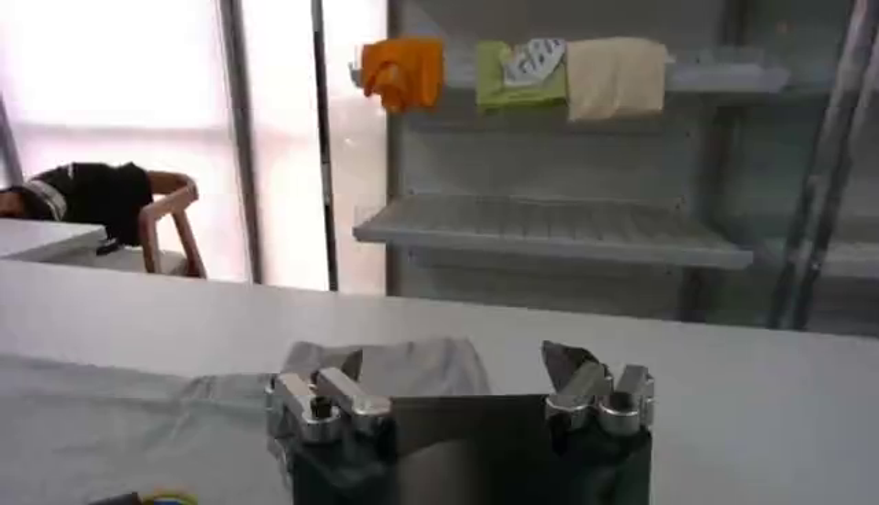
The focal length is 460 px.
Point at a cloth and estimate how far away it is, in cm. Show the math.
Pixel: (614, 65)
Edges: (567, 81), (664, 76)
Size in pixels = √((664 − 567)² + (81 − 76)²) = 97 px
True size ≈ 19.3 cm
Depth = focal length × true size / size in pixels = 460 × 19.3 / 97 = 91.5 cm
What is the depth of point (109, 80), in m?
1.88
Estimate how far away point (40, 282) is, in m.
0.61
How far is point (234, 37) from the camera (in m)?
1.69
